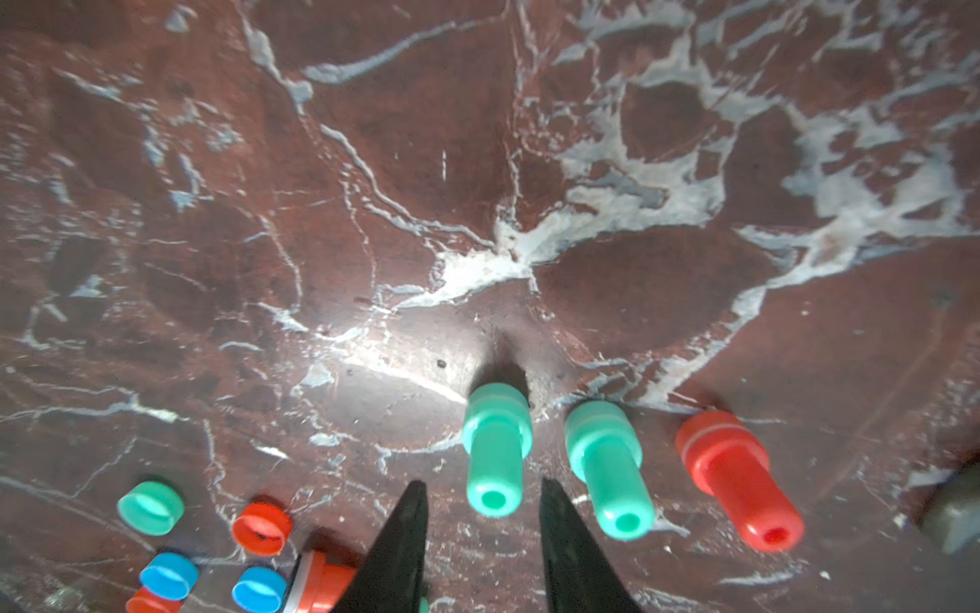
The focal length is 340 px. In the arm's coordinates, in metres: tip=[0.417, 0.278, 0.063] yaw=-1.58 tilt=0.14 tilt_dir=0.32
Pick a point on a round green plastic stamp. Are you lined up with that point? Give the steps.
Round green plastic stamp: pixel (151, 507)
Where the gripper would land: (486, 454)
Offset right in the image ≈ -0.166 m
Offset up in the image ≈ -0.067 m
Image right, in the arm's axes = (cos(yaw), sin(yaw)) = (cos(-1.58), sin(-1.58)) = (-0.009, -1.000)
Image up, in the arm's axes = (-sin(yaw), cos(yaw)) = (1.000, -0.009)
Move = offset right * image right + offset up * image up = -0.166 * (-0.009, -1.000) + (-0.067) * (1.000, -0.009) = (-0.066, 0.167) m
Target = tip + move = (0.417, 0.278) + (-0.066, 0.167) = (0.351, 0.445) m
Distance to move = sqrt((-0.066)^2 + 0.167^2) = 0.180 m
Lined up (within 0.02 m)? 0.180 >= 0.02, so no
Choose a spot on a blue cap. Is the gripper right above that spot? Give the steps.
Blue cap: pixel (260, 588)
Where the gripper would land: (486, 454)
Offset right in the image ≈ -0.125 m
Offset up in the image ≈ -0.123 m
Image right, in the arm's axes = (cos(yaw), sin(yaw)) = (cos(-1.58), sin(-1.58)) = (-0.009, -1.000)
Image up, in the arm's axes = (-sin(yaw), cos(yaw)) = (1.000, -0.009)
Move = offset right * image right + offset up * image up = -0.125 * (-0.009, -1.000) + (-0.123) * (1.000, -0.009) = (-0.122, 0.126) m
Target = tip + move = (0.417, 0.278) + (-0.122, 0.126) = (0.295, 0.404) m
Distance to move = sqrt((-0.122)^2 + 0.126^2) = 0.175 m
Lined up (within 0.02 m)? 0.175 >= 0.02, so no
